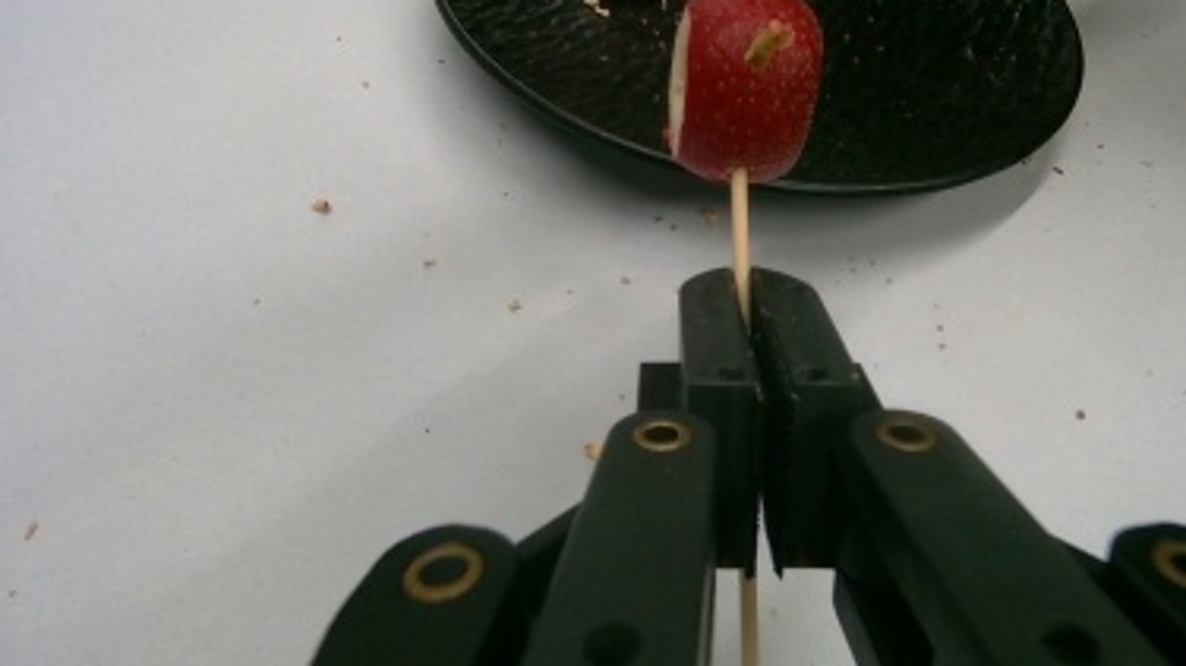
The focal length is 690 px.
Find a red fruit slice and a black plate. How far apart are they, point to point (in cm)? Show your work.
Red fruit slice: pixel (745, 77), depth ≈ 9.3 cm
Black plate: pixel (951, 26), depth ≈ 23.1 cm
Difference in the image plane ≈ 10.5 cm
Depth difference = 23.1 − 9.3 = 13.8 cm
Total distance = √(difference in the image plane² + depth difference²) = √(10.5² + 13.8²) = 17.3 cm
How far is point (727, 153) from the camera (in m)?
0.101
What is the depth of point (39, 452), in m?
0.126
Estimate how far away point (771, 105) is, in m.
0.096
